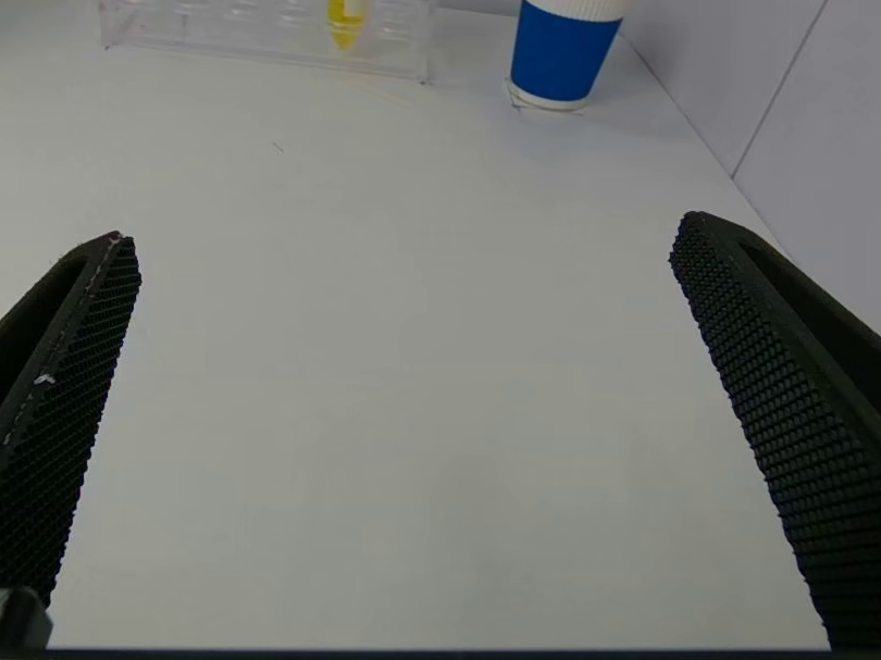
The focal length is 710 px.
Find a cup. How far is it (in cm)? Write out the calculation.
Location: (574, 9)
Edge pixels: (519, 22), (611, 42)
Apparent size = sqrt((611 - 519)^2 + (42 - 22)^2) = 94 px
Physical size ≈ 6.3 cm
Depth = focal length * physical size / apparent size = 710 * 6.3 / 94 = 47.6 cm
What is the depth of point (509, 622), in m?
0.216
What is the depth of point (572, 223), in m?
0.396
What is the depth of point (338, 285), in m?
0.331
